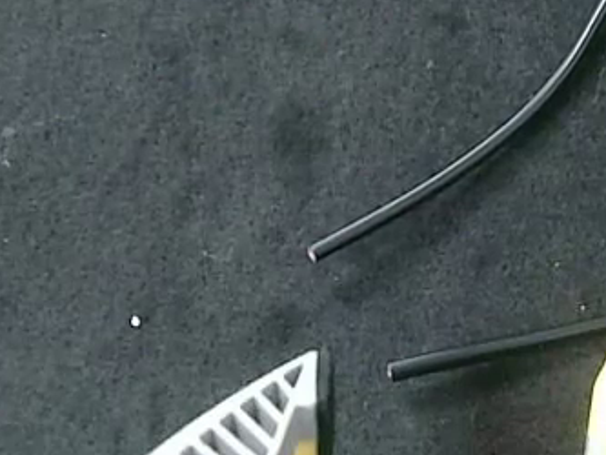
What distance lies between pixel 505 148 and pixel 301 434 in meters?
0.08

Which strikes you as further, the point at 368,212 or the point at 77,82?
the point at 77,82

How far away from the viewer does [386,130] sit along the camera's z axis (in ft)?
0.57

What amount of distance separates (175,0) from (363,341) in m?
0.09

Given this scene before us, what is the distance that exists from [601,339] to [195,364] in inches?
3.10

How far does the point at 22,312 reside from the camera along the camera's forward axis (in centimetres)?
17.9

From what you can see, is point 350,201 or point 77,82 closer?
point 350,201

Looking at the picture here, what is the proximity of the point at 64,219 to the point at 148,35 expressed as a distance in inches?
1.82

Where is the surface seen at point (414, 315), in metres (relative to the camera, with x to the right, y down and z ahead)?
(0.022, 0.017, 0.159)

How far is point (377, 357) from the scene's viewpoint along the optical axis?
0.16 meters

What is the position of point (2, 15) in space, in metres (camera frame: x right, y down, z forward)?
(-0.071, -0.050, 0.206)

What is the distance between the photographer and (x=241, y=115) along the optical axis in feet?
0.60

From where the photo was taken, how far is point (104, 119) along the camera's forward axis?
0.19 m

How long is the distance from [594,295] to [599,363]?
0.042ft

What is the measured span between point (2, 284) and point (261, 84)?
0.07m

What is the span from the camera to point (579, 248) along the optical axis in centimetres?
15.6

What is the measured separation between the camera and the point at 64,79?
196 mm

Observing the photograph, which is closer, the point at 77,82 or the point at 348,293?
the point at 348,293

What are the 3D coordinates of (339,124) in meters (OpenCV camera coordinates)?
(0.008, -0.022, 0.176)

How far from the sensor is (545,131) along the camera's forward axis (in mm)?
165

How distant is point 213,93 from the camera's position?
0.609 ft
